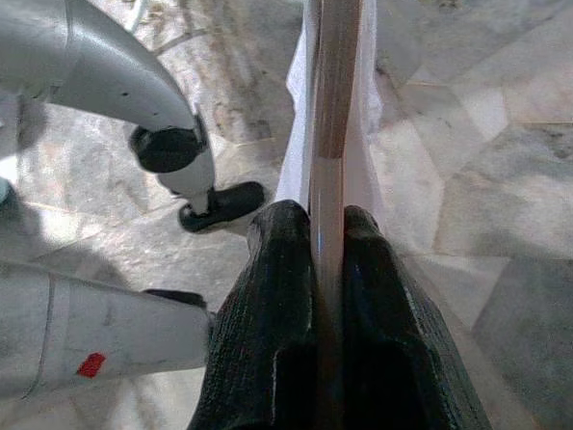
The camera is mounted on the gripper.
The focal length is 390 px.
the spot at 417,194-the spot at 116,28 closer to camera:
the spot at 116,28
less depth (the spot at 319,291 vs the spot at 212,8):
the spot at 319,291
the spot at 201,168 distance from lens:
22.1 inches
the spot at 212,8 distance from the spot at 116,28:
31.1 inches
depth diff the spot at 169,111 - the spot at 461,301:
-11.9 inches
